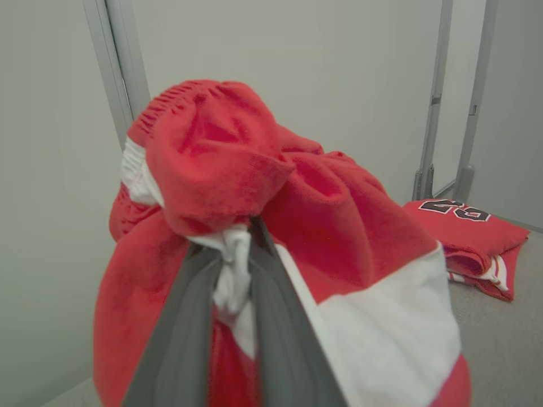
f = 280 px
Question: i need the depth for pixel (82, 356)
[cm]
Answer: Around 50.6 cm.

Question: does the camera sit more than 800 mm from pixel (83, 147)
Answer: No.

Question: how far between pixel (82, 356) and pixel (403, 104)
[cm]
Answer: Around 112.4 cm.

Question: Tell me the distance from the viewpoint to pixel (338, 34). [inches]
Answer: Around 26.7 in.

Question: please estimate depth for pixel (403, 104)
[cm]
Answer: Around 95.3 cm.

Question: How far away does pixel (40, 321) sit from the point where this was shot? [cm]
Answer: Around 43.7 cm.

